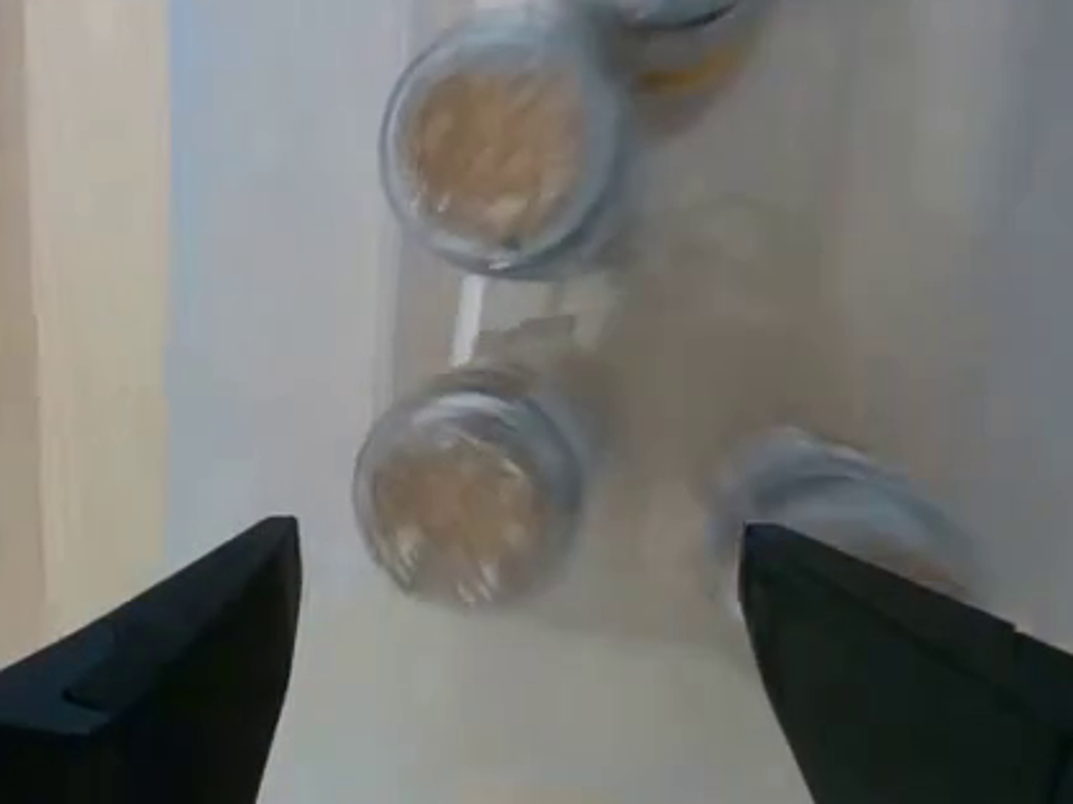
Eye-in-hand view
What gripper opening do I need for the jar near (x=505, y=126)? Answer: 3.5 centimetres
